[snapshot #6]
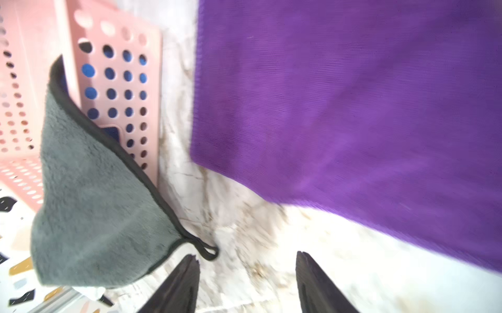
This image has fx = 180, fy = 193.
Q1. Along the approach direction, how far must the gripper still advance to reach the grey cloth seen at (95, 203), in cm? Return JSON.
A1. {"estimate_cm": 5.1}

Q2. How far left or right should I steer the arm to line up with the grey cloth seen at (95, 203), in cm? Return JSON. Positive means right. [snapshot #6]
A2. {"right_cm": -12.4}

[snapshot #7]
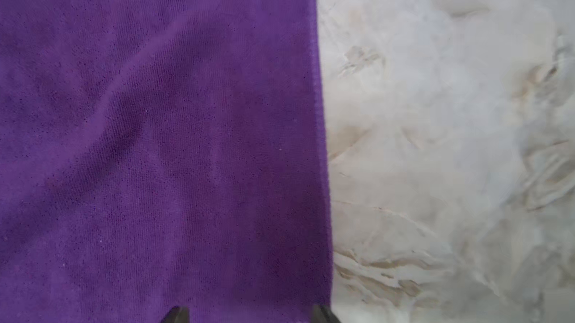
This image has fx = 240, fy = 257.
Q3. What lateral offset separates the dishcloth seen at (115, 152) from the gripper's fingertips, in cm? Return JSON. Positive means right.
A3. {"right_cm": -8.4}

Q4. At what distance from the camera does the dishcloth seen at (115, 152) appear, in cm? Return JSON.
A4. {"estimate_cm": 14.9}

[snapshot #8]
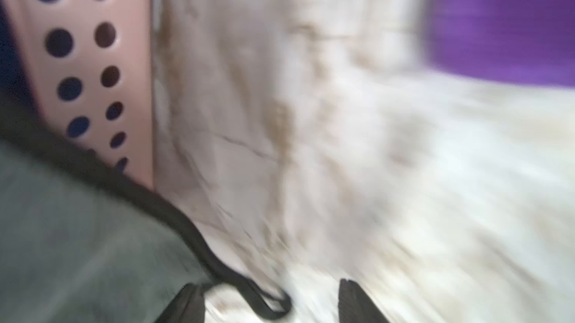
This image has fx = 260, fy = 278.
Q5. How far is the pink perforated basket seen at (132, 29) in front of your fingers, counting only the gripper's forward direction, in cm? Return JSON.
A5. {"estimate_cm": 3.5}

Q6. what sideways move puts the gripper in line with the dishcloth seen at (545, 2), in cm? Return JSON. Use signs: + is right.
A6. {"right_cm": 5.5}

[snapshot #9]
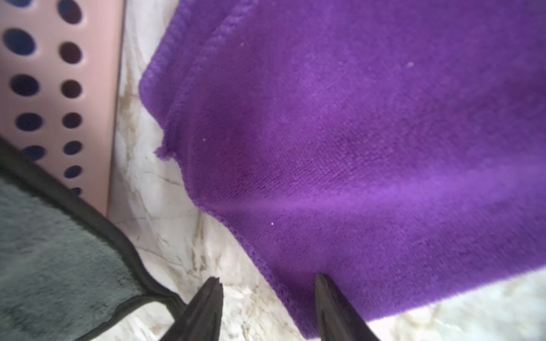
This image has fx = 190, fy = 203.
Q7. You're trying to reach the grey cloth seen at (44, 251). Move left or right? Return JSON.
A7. {"estimate": "left"}

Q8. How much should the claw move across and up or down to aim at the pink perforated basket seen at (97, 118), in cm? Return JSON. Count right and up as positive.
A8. {"right_cm": -9.2, "up_cm": 6.8}

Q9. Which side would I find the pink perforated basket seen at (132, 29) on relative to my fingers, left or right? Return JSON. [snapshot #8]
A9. {"estimate": "left"}

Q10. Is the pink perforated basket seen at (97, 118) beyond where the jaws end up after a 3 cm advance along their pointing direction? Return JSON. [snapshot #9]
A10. {"estimate": true}

